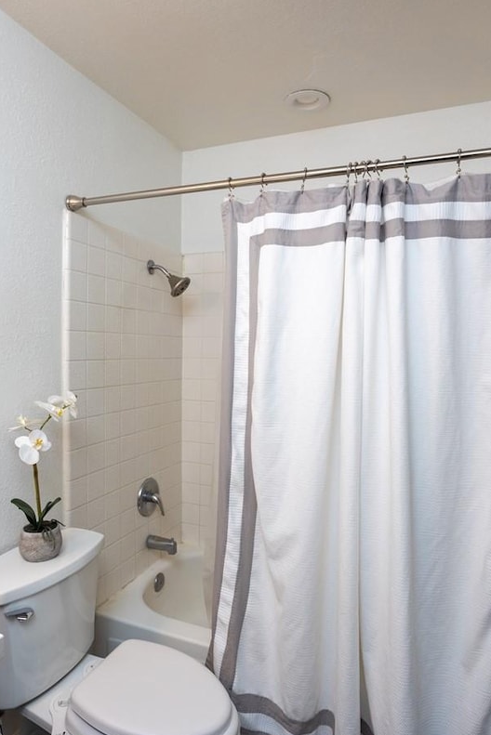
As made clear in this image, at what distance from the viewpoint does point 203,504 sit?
7.36ft

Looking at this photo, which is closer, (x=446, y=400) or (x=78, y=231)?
(x=446, y=400)

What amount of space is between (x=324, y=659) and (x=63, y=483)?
99cm

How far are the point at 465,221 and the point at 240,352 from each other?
0.68 metres

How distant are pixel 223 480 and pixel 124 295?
89 centimetres

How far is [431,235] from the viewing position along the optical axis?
47.4 inches

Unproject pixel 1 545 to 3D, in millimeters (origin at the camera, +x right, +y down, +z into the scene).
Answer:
(-715, 523, 1284)

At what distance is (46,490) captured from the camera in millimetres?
1459

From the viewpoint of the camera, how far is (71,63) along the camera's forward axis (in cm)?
158

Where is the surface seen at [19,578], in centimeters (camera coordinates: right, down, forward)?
(-59, 55, 114)

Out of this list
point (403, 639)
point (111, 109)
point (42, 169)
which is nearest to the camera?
point (403, 639)

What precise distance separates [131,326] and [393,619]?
4.57ft

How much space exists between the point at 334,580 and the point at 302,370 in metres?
0.62

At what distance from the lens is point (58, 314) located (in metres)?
1.53

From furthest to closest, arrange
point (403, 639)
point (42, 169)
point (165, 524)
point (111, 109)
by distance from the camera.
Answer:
1. point (165, 524)
2. point (111, 109)
3. point (42, 169)
4. point (403, 639)

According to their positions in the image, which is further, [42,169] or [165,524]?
[165,524]

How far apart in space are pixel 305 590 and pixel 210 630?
20.2 inches

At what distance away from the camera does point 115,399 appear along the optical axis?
5.86ft

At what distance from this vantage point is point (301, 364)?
4.25 feet

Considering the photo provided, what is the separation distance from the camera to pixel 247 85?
170cm

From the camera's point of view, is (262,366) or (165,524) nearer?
(262,366)

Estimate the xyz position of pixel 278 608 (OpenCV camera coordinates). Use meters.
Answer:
(0.10, 0.70, 1.30)

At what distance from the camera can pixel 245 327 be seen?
54.4 inches
